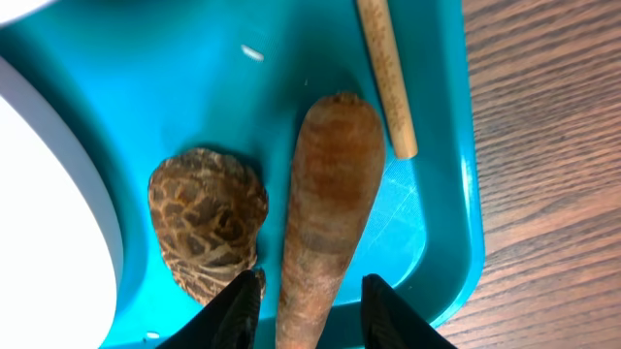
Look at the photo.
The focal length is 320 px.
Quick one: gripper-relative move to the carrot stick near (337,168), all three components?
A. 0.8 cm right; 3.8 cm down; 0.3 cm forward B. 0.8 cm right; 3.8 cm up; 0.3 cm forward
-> B
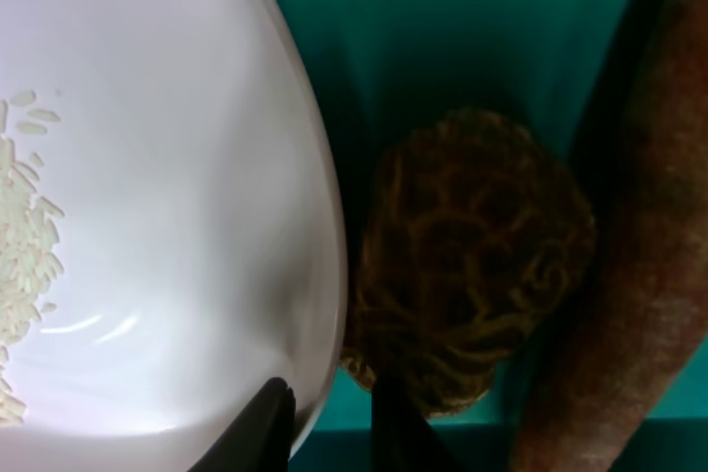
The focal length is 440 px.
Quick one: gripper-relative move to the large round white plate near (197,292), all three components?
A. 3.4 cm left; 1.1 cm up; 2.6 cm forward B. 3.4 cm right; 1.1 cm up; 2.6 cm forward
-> A
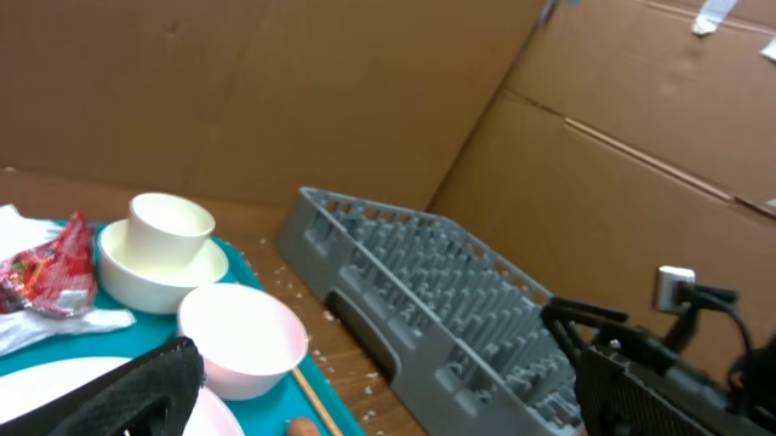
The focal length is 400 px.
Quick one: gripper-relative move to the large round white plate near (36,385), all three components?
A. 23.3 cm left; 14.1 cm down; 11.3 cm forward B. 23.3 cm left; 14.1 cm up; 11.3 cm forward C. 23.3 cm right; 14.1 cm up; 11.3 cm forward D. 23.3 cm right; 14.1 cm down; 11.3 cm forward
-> A
